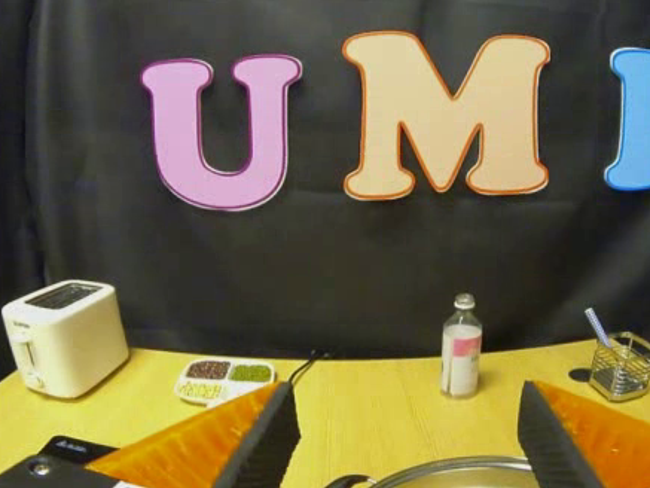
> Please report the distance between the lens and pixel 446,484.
Estimated at 414 millimetres.
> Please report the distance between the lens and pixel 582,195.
Estimated at 724 millimetres.
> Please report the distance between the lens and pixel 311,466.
Estimated at 545 millimetres.
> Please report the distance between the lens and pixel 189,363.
Estimated at 788 millimetres.
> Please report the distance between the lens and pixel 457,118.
Estimated at 708 millimetres.
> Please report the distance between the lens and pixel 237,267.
Estimated at 862 millimetres.
